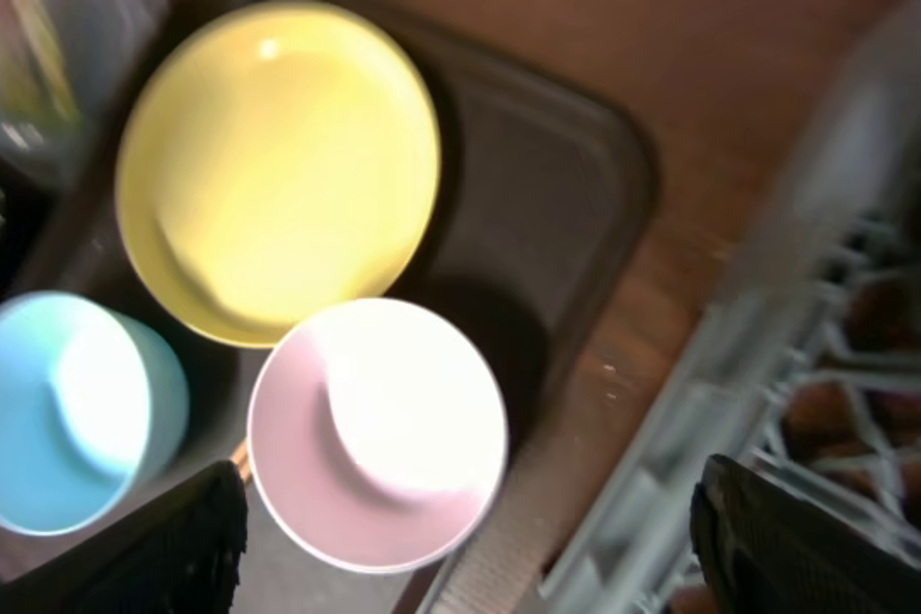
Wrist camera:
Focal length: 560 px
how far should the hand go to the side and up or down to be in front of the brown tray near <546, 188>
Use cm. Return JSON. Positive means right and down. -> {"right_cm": 4.3, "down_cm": -0.6}
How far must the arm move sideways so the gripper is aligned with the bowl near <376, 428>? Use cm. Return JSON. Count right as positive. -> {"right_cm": -4.5}
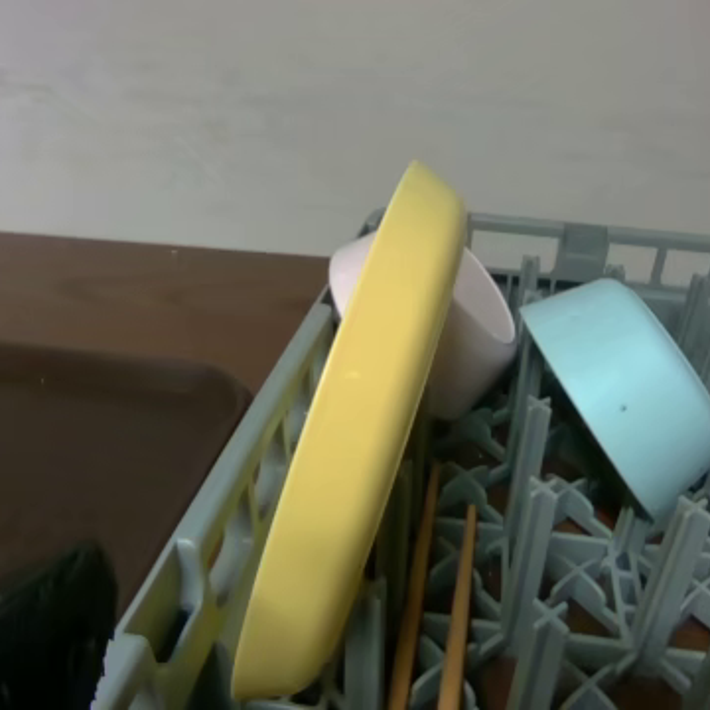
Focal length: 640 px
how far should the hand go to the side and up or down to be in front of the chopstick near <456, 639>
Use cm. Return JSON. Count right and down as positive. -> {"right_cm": 1.4, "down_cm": 12.9}
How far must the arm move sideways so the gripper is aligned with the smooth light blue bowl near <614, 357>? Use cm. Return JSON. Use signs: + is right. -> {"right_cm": 8.1}
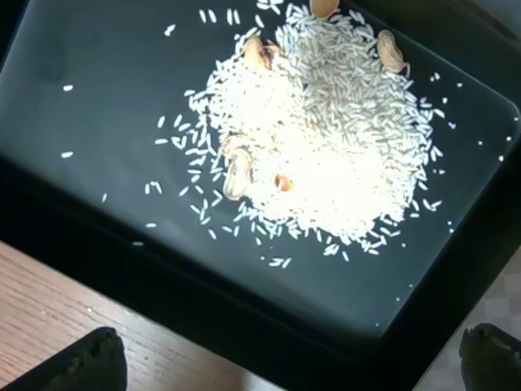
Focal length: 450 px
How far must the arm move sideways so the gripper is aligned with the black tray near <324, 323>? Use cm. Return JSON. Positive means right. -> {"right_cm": 2.0}
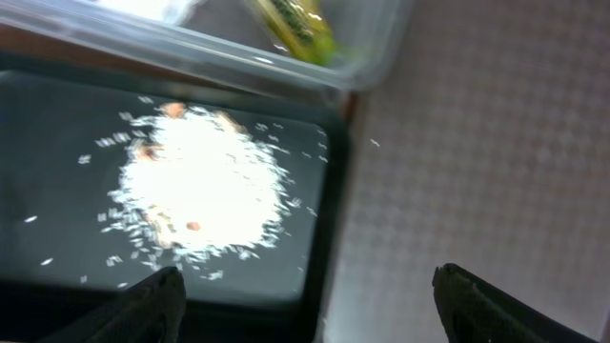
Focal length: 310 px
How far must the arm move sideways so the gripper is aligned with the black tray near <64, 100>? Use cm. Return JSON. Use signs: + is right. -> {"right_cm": -17.6}
